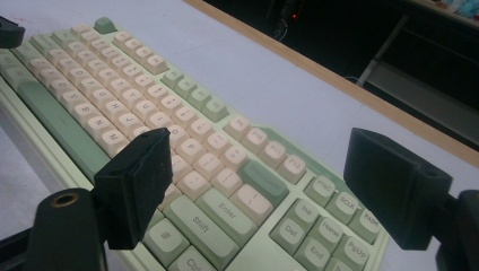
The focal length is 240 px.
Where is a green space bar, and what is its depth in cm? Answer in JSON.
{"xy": [88, 156], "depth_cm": 16.3}
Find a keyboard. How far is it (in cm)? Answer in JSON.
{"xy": [258, 211], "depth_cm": 16.0}
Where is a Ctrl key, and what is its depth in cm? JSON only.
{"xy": [190, 258], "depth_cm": 13.3}
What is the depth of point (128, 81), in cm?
22.5
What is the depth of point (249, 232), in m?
0.150
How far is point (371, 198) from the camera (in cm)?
8.4
